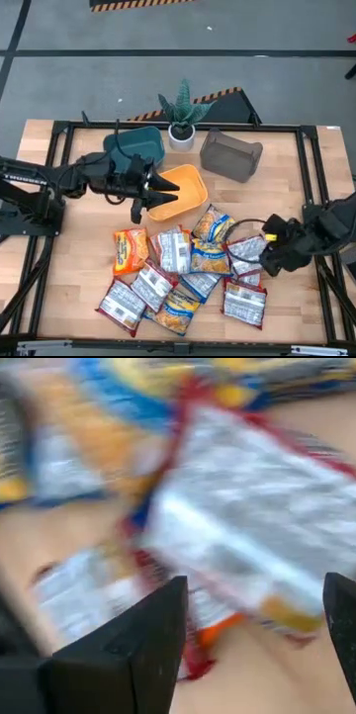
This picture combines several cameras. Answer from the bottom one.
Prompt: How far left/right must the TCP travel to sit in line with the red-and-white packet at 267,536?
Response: 0.6 inches to the right, roughly.

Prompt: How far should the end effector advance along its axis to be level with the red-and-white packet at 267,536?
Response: I'd say 3.3 inches.

